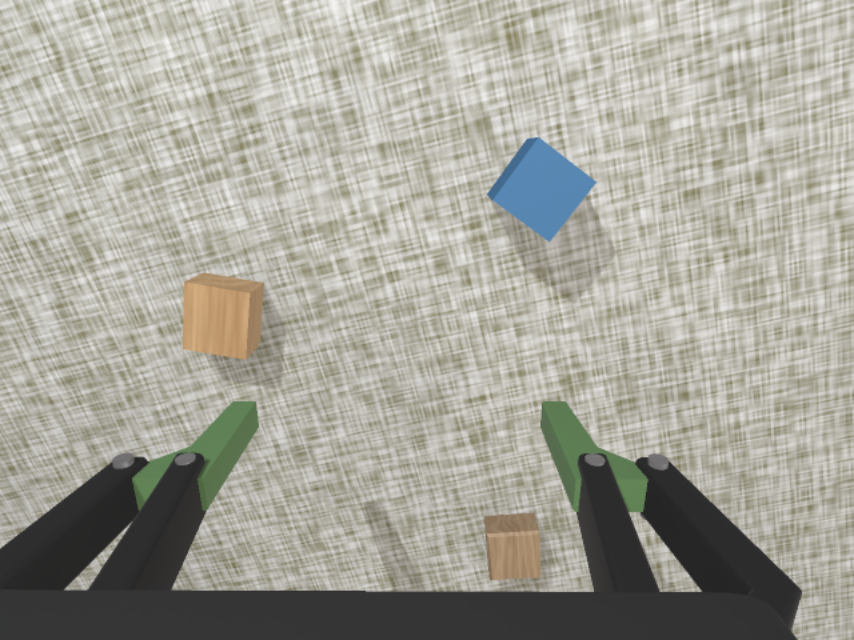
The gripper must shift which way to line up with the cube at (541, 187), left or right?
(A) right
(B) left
(A)
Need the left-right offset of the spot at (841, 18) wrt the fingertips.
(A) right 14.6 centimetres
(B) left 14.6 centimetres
(A)
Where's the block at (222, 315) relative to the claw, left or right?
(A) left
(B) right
(A)
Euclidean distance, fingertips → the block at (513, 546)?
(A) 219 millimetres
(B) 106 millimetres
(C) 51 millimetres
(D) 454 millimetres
(B)
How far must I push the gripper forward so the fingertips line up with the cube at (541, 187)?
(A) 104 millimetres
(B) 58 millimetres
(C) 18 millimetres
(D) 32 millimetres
(D)
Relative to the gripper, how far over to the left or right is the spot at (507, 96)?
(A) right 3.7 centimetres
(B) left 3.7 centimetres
(A)
